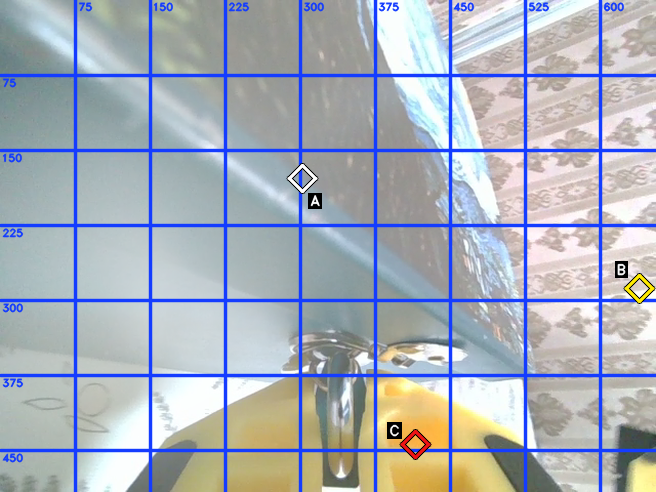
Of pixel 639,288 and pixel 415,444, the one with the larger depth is pixel 639,288.
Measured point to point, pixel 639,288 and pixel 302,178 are twenty-nine inches apart.
